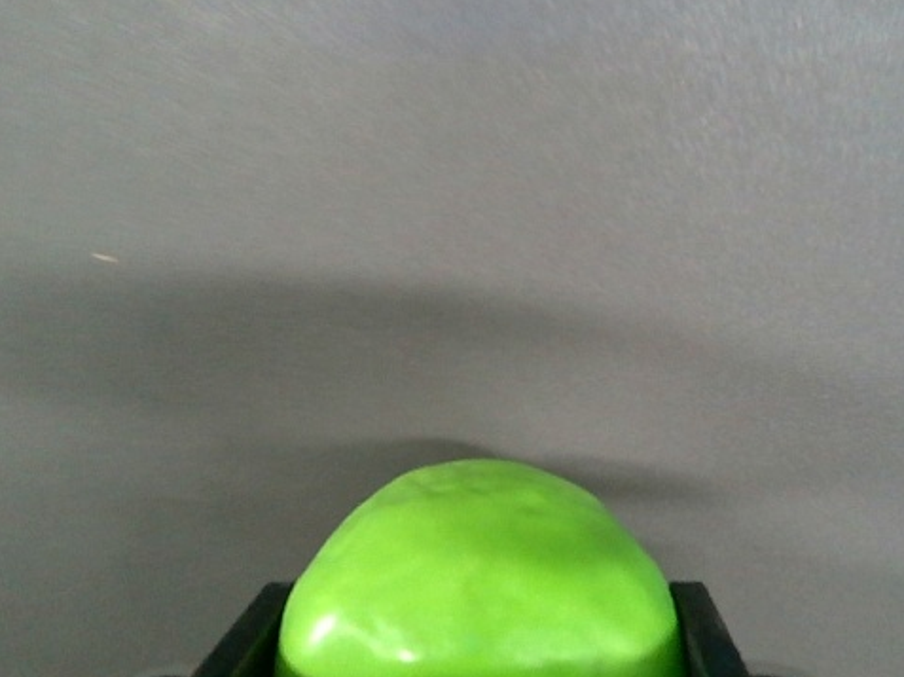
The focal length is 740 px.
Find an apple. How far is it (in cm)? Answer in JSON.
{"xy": [482, 641], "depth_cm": 11.7}
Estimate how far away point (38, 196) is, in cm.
17.2
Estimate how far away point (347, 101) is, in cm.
16.8
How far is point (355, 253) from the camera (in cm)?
17.6
